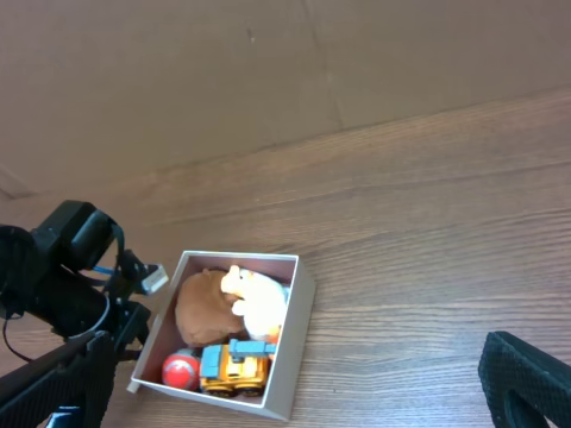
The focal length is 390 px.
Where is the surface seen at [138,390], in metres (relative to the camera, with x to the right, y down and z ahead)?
(-0.223, 0.268, 0.587)

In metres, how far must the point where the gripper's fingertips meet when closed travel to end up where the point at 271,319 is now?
0.433

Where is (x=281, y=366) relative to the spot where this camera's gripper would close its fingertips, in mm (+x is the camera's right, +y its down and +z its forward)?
(-6, 157, 388)

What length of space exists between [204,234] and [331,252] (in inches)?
10.08

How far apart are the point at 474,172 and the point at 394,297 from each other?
248mm

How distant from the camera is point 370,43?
61.8 centimetres

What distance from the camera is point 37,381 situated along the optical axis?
7.0cm

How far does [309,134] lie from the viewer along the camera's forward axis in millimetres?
785

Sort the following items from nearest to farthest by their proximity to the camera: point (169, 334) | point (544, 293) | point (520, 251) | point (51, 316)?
point (51, 316)
point (544, 293)
point (520, 251)
point (169, 334)

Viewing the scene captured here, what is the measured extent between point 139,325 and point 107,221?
0.434ft

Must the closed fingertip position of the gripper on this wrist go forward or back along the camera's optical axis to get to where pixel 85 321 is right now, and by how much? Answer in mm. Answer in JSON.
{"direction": "forward", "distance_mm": 345}

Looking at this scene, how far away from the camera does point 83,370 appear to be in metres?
0.084

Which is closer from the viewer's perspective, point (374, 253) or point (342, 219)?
point (374, 253)

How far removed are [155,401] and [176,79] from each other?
1.760 feet

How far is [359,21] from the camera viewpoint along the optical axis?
590 millimetres

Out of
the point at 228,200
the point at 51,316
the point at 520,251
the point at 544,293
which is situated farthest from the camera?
the point at 228,200

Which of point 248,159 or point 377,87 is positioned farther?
point 248,159

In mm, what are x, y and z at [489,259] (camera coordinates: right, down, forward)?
(280, 63, 522)

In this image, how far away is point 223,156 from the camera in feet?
2.795

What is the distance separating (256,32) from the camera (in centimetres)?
61.7

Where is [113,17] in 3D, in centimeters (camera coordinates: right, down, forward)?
(-27.3, -31.3, 61.2)

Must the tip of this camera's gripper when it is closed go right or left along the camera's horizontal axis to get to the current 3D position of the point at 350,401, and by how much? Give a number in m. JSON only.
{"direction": "right", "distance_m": 0.080}

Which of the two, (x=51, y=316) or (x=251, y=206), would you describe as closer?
(x=51, y=316)

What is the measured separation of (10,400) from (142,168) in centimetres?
89.9

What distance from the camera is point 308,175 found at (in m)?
0.730

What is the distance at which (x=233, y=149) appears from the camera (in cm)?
83.5

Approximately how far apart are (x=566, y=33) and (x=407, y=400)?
589 mm
